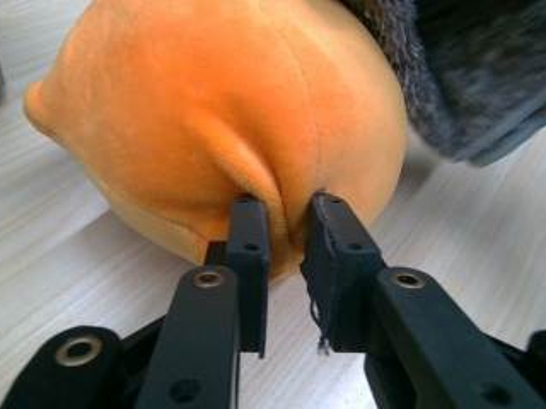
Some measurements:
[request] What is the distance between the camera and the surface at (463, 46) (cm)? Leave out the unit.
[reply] 15.2
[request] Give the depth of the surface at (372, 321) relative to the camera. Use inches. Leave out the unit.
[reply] 3.0
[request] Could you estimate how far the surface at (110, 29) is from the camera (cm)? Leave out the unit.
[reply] 10.6
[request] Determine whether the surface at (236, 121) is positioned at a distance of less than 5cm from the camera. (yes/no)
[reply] no
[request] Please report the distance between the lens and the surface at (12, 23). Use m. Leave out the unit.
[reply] 0.239
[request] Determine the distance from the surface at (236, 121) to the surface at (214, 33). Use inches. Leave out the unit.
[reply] 1.3
